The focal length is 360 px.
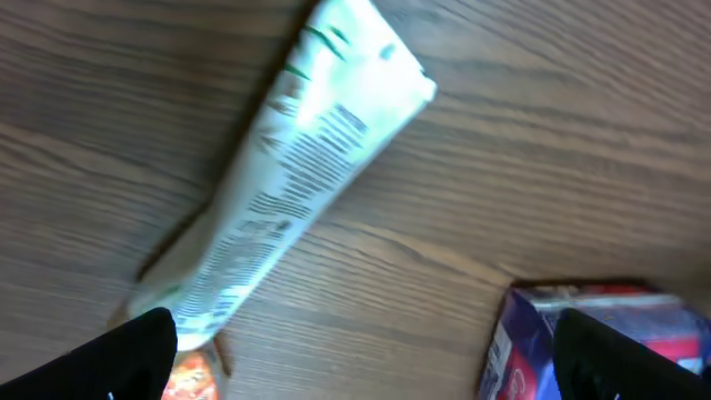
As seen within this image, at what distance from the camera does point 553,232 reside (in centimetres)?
23.7

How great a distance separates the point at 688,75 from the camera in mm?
203

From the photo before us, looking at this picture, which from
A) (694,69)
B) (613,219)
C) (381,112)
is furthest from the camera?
(613,219)

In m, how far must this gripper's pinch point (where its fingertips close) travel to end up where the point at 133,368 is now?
0.051

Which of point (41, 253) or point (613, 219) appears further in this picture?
point (613, 219)

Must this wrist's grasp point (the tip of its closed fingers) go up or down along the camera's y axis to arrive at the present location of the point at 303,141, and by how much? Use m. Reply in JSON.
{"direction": "up", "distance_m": 0.058}

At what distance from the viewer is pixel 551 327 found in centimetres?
8.8

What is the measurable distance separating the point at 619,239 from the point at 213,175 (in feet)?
0.875

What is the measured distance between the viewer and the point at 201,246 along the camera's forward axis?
0.163m

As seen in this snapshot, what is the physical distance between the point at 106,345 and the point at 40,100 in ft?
0.526

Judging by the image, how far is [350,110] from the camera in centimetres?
15.7

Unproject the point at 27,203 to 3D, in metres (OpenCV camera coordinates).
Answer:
(-0.175, 0.002, 0.189)

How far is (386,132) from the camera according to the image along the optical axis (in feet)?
0.583

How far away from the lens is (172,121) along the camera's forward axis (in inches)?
7.13

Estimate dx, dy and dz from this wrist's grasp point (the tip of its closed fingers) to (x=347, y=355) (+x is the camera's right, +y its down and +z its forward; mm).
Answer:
(-7, 78, 166)

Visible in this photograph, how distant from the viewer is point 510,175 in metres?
0.216

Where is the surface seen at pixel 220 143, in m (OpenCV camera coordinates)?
(-0.072, -0.030, 0.188)

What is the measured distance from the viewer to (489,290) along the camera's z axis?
0.252 m

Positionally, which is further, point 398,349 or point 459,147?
point 398,349

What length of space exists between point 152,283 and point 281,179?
88mm

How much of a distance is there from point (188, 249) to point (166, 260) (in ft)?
0.066

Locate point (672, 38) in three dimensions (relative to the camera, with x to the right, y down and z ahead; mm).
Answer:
(170, -88, 193)

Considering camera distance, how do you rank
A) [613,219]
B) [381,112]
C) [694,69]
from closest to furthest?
[381,112] < [694,69] < [613,219]

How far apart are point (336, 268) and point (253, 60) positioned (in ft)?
0.423

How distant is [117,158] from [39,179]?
0.138 ft

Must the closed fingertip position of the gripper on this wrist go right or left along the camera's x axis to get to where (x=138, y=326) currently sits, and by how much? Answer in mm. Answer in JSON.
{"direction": "left", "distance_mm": 49}

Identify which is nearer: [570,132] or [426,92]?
[426,92]
